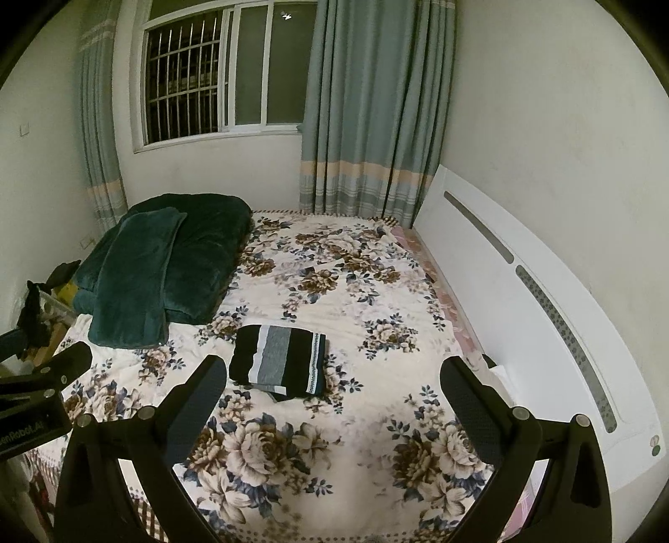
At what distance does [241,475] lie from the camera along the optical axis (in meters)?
0.485

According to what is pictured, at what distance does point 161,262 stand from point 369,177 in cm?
130.3

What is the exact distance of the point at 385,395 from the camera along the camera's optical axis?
716mm

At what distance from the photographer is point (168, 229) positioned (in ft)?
3.048

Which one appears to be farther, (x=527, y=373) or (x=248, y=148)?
(x=248, y=148)

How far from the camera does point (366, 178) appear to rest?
156.5cm

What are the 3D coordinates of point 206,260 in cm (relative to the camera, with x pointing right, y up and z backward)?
(-49.2, 9.1, -91.8)

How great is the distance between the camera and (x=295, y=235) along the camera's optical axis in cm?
131.6

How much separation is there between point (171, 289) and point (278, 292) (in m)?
0.427

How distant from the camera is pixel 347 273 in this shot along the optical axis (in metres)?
1.123

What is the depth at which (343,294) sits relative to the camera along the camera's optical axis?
1027 mm

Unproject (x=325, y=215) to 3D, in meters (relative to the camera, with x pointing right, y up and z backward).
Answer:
(-0.045, 0.415, -1.533)

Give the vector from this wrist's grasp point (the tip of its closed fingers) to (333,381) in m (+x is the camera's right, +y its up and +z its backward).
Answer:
(0.002, -0.261, -0.615)

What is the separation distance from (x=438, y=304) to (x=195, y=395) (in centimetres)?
107.1

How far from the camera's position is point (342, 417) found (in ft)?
2.149

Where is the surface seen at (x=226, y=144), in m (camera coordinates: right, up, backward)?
(-0.678, 0.894, -1.381)

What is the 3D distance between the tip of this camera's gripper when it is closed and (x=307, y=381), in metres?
0.574

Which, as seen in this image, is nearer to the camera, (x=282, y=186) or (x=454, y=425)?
(x=454, y=425)

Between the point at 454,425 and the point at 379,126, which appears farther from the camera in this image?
the point at 379,126

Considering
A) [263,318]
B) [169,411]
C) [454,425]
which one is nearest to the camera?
[169,411]

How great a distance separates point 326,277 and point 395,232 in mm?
606

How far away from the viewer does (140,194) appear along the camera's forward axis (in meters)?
1.527

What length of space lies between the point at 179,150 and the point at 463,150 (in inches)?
70.50

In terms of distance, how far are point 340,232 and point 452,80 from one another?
1.269m

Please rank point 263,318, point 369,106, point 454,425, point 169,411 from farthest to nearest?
point 369,106 → point 263,318 → point 454,425 → point 169,411

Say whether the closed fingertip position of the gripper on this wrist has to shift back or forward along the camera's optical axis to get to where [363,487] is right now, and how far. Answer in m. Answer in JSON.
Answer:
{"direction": "forward", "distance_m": 0.364}

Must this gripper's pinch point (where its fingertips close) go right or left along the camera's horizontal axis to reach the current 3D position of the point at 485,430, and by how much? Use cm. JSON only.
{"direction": "right", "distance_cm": 5.5}
